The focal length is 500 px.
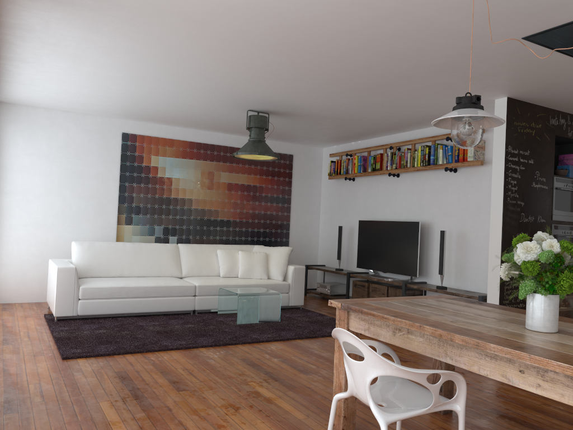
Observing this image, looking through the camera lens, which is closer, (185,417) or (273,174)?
(185,417)

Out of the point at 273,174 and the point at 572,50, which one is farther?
the point at 273,174

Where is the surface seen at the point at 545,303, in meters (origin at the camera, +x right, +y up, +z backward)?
(1.13, -0.39, -2.17)

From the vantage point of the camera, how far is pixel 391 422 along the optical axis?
6.69ft

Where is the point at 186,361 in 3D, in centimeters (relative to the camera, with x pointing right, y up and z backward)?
(-82, -119, -405)

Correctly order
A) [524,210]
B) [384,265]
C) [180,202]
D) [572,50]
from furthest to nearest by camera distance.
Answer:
[180,202], [384,265], [524,210], [572,50]

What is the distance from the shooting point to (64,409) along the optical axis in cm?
293

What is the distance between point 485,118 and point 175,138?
5.36 metres

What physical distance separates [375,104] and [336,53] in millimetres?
1632

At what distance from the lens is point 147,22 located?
3435 millimetres

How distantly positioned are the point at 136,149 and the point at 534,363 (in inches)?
244

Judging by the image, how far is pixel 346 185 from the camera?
7967mm

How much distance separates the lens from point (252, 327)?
5.38 metres

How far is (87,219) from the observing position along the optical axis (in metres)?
6.69

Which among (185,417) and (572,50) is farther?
(572,50)

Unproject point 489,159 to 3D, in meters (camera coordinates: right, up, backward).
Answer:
(2.31, 0.63, -5.64)

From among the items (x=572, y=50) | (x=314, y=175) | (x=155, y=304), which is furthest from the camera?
(x=314, y=175)

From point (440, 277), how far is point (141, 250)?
3686mm

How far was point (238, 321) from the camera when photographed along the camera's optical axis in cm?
552

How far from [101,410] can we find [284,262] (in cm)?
395

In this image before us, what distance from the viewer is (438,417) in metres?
3.08

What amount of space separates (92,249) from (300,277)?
2.65 metres

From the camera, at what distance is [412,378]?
2.04 metres
